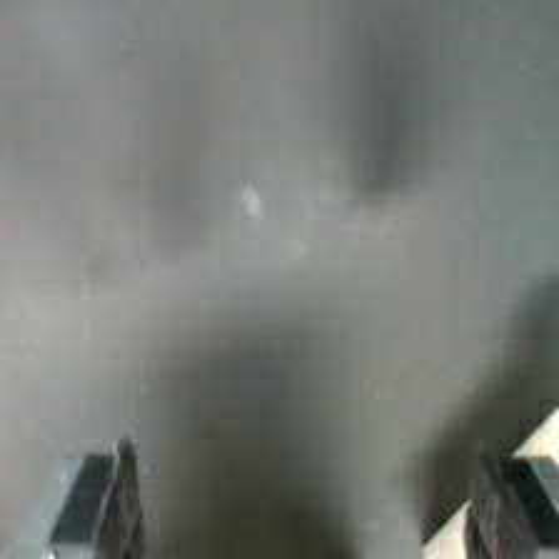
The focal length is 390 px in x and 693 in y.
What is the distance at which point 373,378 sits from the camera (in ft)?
0.39

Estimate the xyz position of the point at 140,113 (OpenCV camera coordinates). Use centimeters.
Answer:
(-3.0, -1.9, 8.2)

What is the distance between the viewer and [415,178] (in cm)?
9.8

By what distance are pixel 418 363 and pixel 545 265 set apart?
1.53 inches

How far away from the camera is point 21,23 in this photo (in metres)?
0.07

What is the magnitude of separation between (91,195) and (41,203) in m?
0.01

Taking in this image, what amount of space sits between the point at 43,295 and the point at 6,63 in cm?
3.1

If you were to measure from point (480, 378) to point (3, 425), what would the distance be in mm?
138

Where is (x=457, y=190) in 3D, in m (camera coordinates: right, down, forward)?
(0.044, -0.012, 0.101)

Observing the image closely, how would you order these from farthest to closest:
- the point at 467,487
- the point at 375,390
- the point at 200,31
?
the point at 467,487, the point at 375,390, the point at 200,31

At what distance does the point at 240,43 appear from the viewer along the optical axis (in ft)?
0.27

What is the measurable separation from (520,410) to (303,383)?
7.7cm

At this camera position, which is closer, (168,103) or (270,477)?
(168,103)

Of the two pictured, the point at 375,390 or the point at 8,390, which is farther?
the point at 375,390

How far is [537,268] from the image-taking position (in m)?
0.11

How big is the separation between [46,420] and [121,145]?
0.168 feet

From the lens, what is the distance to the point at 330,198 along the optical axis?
0.10 meters

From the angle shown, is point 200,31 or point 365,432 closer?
point 200,31

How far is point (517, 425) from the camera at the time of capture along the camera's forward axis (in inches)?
5.36

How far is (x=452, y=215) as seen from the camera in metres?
0.10

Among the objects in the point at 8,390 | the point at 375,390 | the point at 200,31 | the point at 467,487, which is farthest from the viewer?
the point at 467,487

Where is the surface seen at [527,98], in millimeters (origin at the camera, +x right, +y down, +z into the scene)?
(59, -24, 95)

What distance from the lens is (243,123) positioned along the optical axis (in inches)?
3.40
